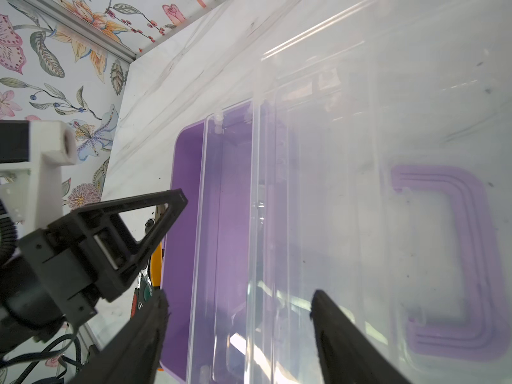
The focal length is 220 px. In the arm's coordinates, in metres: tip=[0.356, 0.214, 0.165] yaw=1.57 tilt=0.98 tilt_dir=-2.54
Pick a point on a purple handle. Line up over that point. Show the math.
Purple handle: pixel (479, 341)
Where the gripper would land: (336, 273)
Error right in the picture ≈ 0.087 m
Error up in the picture ≈ -0.035 m
Picture right, in the arm's axes = (cos(yaw), sin(yaw)) = (cos(1.57), sin(1.57)) = (0.001, 1.000)
Picture up, in the arm's axes = (-sin(yaw), cos(yaw)) = (-1.000, 0.001)
Move = error right * picture right + error up * picture up = 0.087 * (0.001, 1.000) + (-0.035) * (-1.000, 0.001) = (0.035, 0.087) m
Target = tip + move = (0.356, 0.214) + (0.035, 0.087) = (0.391, 0.301) m
Distance to move = sqrt(0.035^2 + 0.087^2) = 0.094 m
Already lined up (within 0.02 m)? 0.094 >= 0.02, so no
